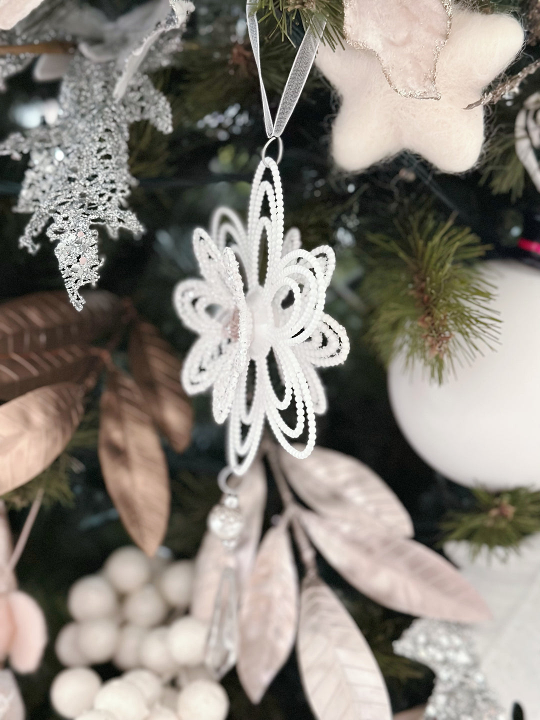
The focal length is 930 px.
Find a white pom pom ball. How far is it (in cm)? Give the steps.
Location: (177, 584)
Edge pixels: (175, 607), (179, 560)
Span in the image = √((179 - 175)² + (607 - 560)²) = 47 px
True span ≈ 2.2 cm
Depth = focal length × true span / span in the image = 930 × 2.2 / 47 = 43.5 cm
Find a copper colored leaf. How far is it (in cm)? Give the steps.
Location: (134, 463)
Edge pixels: (114, 369), (153, 554)
Span in the image = √((153 - 114)² + (554 - 369)²) = 189 px
True span ≈ 7.9 cm
Depth = focal length × true span / span in the image = 930 × 7.9 / 189 = 38.9 cm
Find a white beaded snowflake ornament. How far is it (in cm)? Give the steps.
Location: (261, 304)
Edge pixels: (243, 473), (253, 5)
Span in the image = √((253 - 243)² + (473 - 5)²) = 468 px
True span ≈ 17.1 cm
Depth = focal length × true span / span in the image = 930 × 17.1 / 468 = 34.0 cm
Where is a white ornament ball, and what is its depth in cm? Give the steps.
Location: (127, 569)
Edge pixels: (111, 583), (145, 555)
Span in the image = √((145 - 111)² + (583 - 555)²) = 44 px
True span ≈ 2.1 cm
Depth = focal length × true span / span in the image = 930 × 2.1 / 44 = 44.4 cm
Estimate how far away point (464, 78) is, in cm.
30.4
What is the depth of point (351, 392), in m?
0.490
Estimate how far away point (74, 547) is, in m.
0.455
